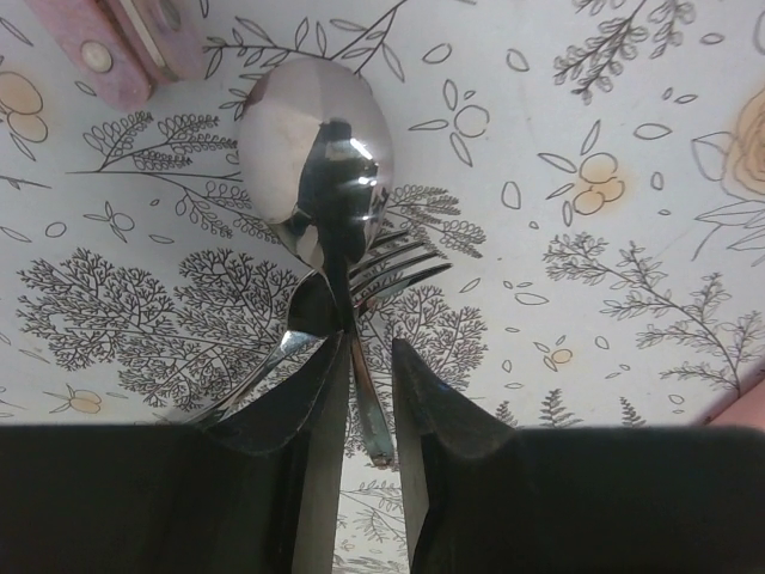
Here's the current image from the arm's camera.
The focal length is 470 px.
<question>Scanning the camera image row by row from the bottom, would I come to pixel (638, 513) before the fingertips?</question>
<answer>Yes.</answer>
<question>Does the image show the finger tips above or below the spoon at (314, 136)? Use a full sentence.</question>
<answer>The finger tips appear below the spoon at (314, 136) in the image.</answer>
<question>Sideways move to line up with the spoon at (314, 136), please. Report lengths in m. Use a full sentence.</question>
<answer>The TCP must translate sideways to align with the spoon at (314, 136), by 0.012 m left.</answer>
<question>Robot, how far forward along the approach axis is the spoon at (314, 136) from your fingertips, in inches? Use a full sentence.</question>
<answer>The fingertips would come level with the spoon at (314, 136) after a forward move of 0.6 in.</answer>
